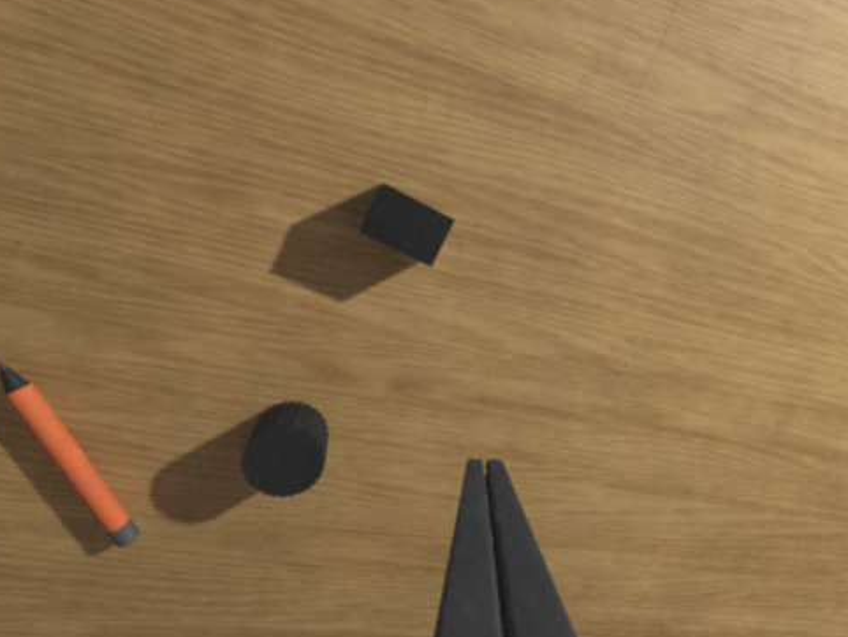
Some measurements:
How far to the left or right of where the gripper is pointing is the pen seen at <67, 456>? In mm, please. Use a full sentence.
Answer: The sideways correction needed to align the end effector with the pen seen at <67, 456> is 185 millimetres left.
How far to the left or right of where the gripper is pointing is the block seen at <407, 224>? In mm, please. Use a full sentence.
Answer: The sideways correction needed to align the end effector with the block seen at <407, 224> is 27 millimetres left.
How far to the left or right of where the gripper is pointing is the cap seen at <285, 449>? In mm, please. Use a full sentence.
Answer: The sideways correction needed to align the end effector with the cap seen at <285, 449> is 85 millimetres left.
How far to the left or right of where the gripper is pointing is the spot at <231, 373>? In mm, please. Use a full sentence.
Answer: The sideways correction needed to align the end effector with the spot at <231, 373> is 116 millimetres left.
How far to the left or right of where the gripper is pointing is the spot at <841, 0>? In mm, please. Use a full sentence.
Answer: The sideways correction needed to align the end effector with the spot at <841, 0> is 195 millimetres right.
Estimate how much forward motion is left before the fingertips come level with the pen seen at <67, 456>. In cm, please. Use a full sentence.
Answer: The approach depth from the fingertips to the pen seen at <67, 456> is about 8.5 centimetres.
